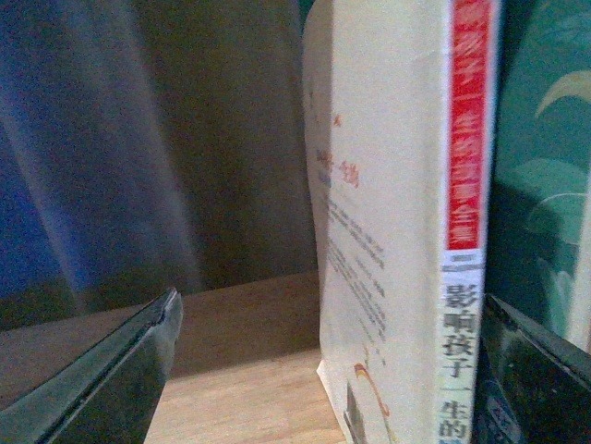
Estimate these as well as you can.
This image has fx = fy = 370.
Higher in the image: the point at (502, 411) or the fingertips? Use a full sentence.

In the image, the fingertips appear higher than the point at (502, 411).

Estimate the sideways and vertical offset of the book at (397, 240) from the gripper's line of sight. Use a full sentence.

In the wrist camera view, aligning the jaws with the book at (397, 240) takes a move of 17mm right and 19mm up.

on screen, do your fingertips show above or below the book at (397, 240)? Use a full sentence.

In the image, the fingertips are below the book at (397, 240).

